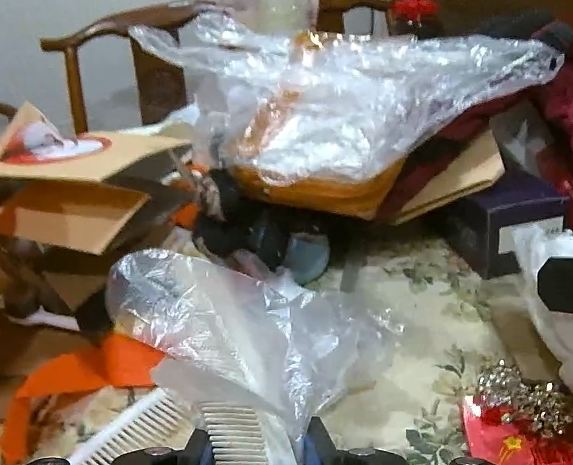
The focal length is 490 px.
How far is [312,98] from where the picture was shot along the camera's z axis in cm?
24.4

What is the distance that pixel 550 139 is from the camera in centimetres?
31.4

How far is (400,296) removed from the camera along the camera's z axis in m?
0.260

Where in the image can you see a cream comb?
(237, 446)

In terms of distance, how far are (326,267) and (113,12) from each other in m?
1.300

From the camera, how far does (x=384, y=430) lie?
0.177 meters

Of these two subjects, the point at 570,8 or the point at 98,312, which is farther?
the point at 570,8

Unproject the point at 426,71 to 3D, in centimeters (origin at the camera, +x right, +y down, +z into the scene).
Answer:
(6.7, -7.9, 22.3)

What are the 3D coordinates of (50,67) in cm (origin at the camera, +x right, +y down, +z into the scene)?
(-68.2, -51.6, 130.0)

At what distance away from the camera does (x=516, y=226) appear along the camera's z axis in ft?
0.834

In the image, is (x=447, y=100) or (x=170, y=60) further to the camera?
(x=170, y=60)

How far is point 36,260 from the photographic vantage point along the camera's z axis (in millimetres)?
238

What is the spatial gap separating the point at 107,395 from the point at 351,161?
0.496 feet

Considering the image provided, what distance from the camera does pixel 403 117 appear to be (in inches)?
8.43

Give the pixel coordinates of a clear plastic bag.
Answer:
(237,321)

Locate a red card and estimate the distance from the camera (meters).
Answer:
(561, 460), 0.146 meters

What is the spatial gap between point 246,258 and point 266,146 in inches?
2.20

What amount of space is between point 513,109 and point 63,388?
1.084ft

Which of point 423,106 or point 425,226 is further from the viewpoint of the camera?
point 425,226

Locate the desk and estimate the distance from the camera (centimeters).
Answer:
(422, 288), 26.5 centimeters

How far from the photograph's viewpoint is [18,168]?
0.235 meters
